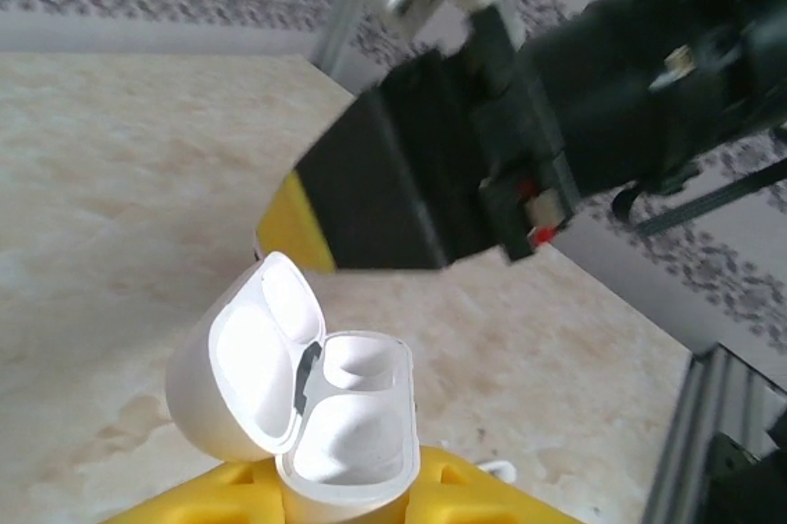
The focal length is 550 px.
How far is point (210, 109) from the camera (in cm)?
62.2
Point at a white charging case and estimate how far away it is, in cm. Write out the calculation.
Location: (263, 385)
Edges: (201, 322), (414, 478)
Apparent size = √((414 − 201)² + (478 − 322)²) = 264 px
Real size ≈ 3.7 cm
Distance = focal length × real size ÷ apparent size = 550 × 3.7 ÷ 264 = 7.7 cm
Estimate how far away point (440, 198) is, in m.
0.162
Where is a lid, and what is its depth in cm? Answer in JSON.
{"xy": [239, 371], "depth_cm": 8.0}
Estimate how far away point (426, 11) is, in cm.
18.7
